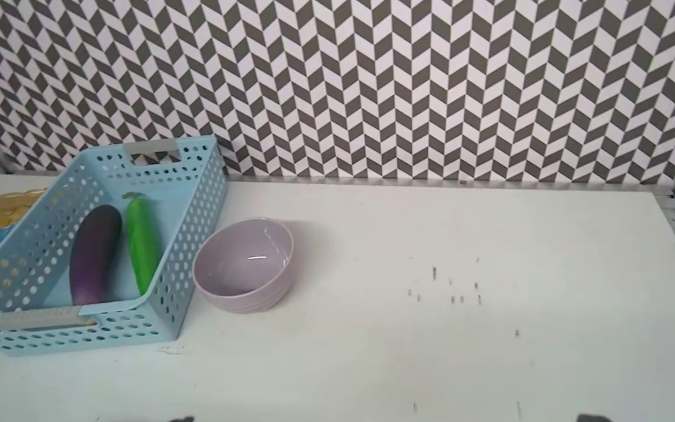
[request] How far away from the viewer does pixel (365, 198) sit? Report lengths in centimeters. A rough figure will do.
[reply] 59 cm.
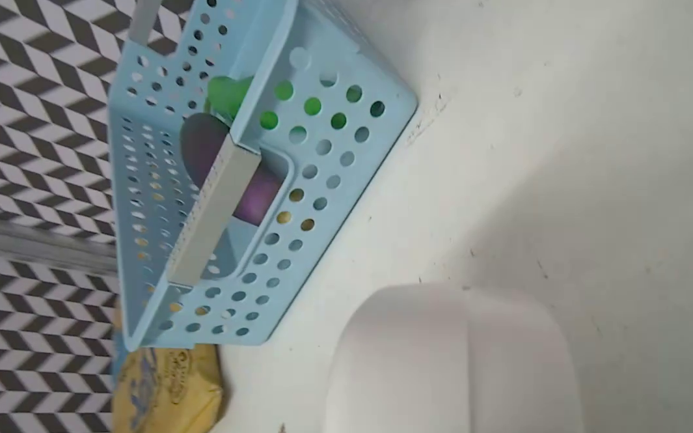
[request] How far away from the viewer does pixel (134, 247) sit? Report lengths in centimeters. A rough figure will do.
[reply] 35 cm.
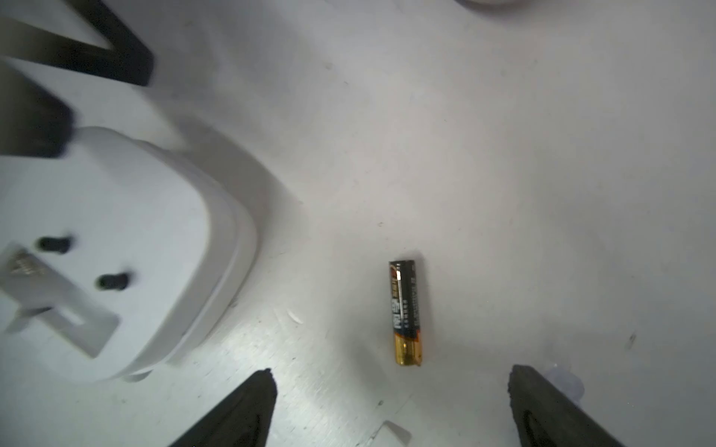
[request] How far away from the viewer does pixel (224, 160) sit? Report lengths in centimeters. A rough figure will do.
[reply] 15 cm.
